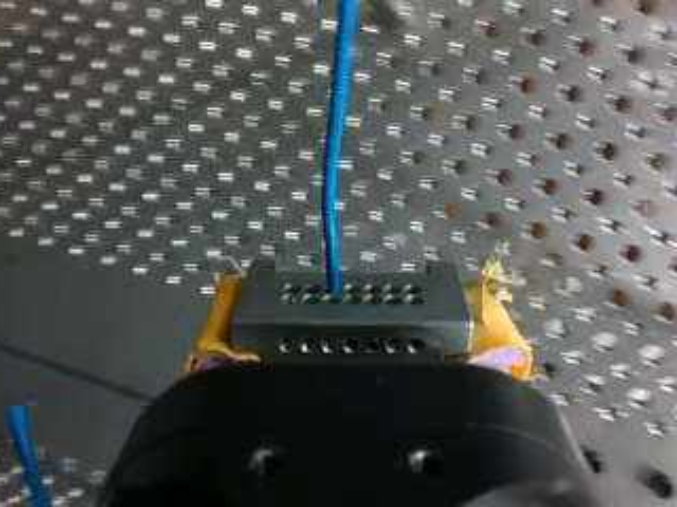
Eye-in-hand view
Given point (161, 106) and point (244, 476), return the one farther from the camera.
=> Point (161, 106)
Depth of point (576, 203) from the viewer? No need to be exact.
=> 275 mm
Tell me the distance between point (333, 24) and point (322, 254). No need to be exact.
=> 108 mm
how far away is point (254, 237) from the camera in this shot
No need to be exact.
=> 320 mm
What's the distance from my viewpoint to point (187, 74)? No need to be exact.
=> 320 mm
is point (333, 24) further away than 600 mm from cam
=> No
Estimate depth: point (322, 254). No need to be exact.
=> 310 mm
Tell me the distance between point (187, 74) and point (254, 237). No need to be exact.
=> 88 mm
